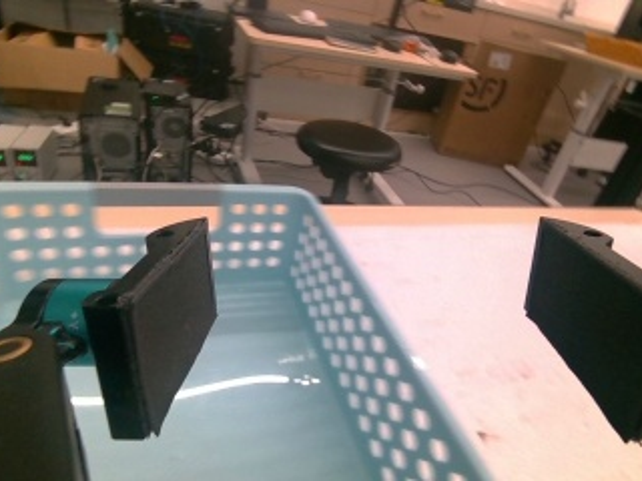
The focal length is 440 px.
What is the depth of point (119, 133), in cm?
131.2
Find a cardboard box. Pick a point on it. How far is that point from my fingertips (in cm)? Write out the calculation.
Where the fingertips would meet: at (370, 268), depth ≈ 11.4 cm
Cardboard box: at (490, 111), depth ≈ 249.7 cm
Forward = object depth - fingertip depth = 249.7 - 11.4 = 238.3 cm
Right of the fingertips ≈ 89.4 cm
Down from the fingertips ≈ -75.0 cm
Total distance = √(forward² + right² + down²) = √(238.3² + 89.4² + (-75.0)²) = 265.3 cm
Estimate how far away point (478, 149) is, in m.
2.631
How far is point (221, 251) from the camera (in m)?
0.330
